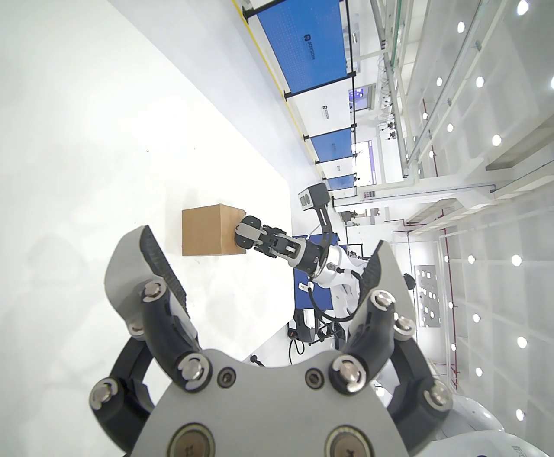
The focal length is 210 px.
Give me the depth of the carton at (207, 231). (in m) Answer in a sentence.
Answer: I'd estimate 0.33 metres.
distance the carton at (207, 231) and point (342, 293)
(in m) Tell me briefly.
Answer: 0.25 metres
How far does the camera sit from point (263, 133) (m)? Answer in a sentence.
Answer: I'd say 2.52 metres.
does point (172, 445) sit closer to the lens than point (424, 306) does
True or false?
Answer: true
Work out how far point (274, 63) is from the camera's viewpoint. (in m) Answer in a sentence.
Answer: Point (274, 63) sits about 2.90 metres away.
